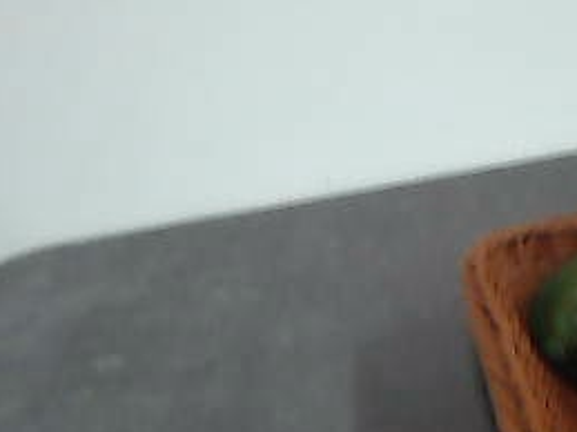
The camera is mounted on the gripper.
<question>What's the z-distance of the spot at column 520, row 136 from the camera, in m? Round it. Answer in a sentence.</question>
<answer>The depth of the spot at column 520, row 136 is 0.74 metres.</answer>
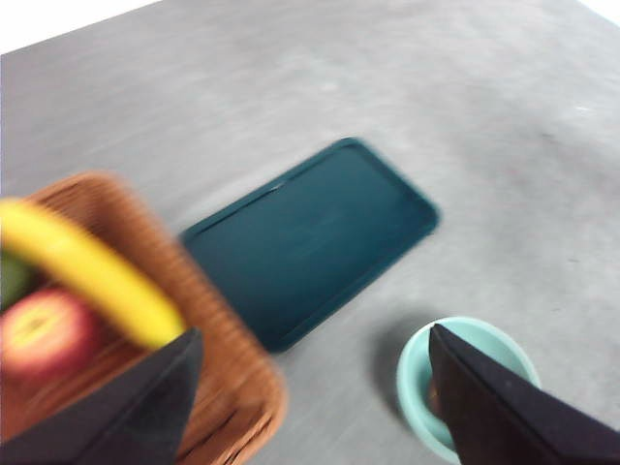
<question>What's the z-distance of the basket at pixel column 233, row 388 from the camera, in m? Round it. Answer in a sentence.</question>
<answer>The depth of the basket at pixel column 233, row 388 is 0.37 metres.</answer>
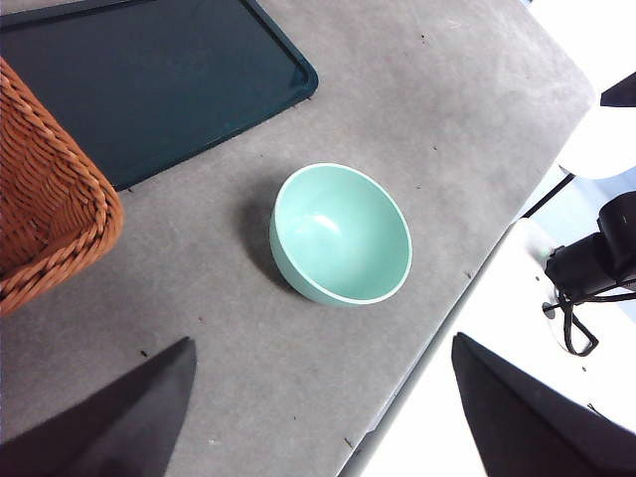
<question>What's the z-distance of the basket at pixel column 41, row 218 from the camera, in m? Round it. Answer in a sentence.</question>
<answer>The depth of the basket at pixel column 41, row 218 is 0.28 metres.</answer>
